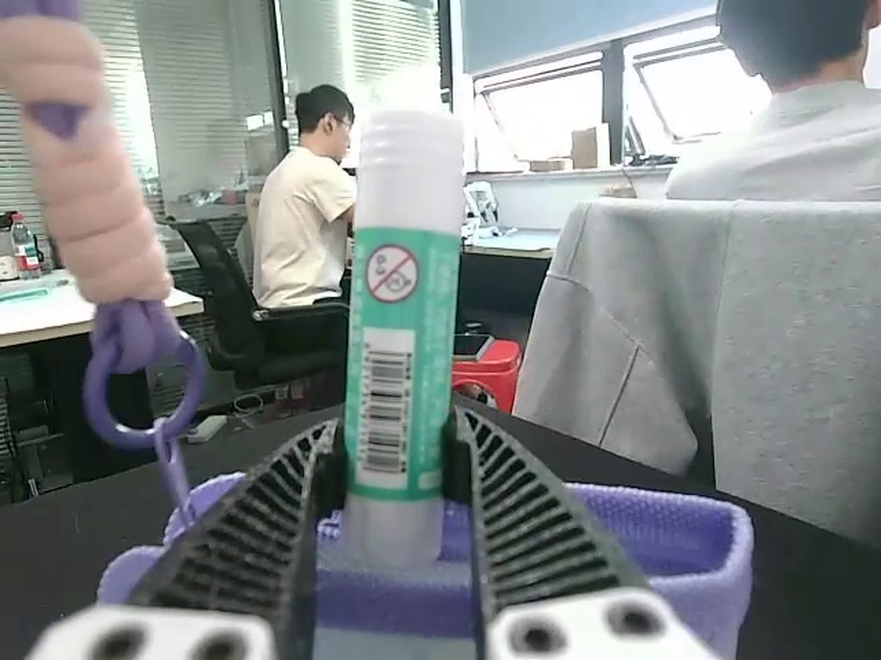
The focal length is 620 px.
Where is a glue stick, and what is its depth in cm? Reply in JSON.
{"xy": [402, 345], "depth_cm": 12.5}
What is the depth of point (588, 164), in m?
2.973
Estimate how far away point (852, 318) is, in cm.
51.5
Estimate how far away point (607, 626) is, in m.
0.077
